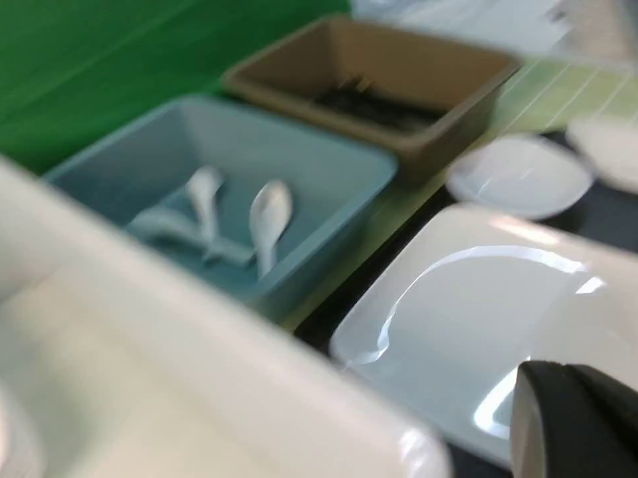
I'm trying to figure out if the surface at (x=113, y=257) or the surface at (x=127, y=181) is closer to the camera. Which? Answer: surface at (x=113, y=257)
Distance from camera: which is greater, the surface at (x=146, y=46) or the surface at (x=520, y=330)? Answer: surface at (x=146, y=46)
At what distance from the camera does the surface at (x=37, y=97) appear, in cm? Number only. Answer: 60.1
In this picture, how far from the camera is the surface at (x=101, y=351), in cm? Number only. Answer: 54.7
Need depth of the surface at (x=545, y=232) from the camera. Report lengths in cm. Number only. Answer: 55.2
